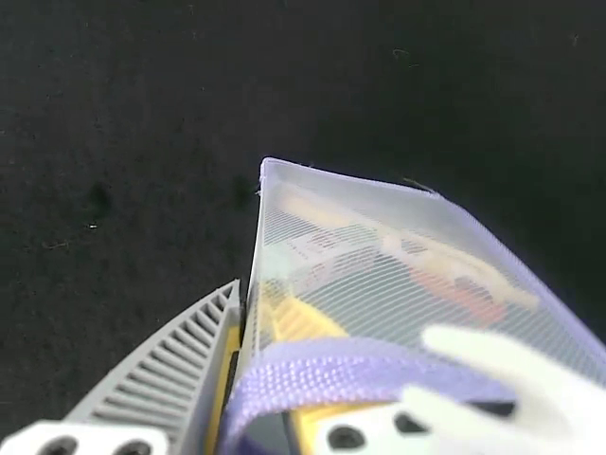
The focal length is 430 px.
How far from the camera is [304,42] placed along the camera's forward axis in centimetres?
32.3

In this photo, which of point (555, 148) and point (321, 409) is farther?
point (555, 148)

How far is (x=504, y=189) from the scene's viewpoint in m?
0.316

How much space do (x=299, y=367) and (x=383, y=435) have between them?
0.025 metres

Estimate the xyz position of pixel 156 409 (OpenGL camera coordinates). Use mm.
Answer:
(-29, -37, -85)

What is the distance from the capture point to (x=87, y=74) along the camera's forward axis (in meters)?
0.314

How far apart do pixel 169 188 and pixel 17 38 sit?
0.533ft

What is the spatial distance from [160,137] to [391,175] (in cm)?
16.9

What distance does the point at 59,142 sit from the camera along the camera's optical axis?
0.306 metres

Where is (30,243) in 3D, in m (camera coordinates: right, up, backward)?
(-0.187, -0.012, -0.296)

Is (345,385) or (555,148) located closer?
(345,385)

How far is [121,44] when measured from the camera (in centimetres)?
31.7

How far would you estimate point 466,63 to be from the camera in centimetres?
32.7

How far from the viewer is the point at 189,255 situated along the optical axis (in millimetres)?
294

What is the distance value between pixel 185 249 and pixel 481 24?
0.281 m

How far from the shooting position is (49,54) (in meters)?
0.315

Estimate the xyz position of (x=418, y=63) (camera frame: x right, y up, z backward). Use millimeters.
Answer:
(87, 123, -325)

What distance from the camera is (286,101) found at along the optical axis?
1.039ft

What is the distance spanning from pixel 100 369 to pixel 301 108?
226 millimetres

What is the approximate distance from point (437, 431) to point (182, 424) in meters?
0.047

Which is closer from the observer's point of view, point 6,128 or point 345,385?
point 345,385
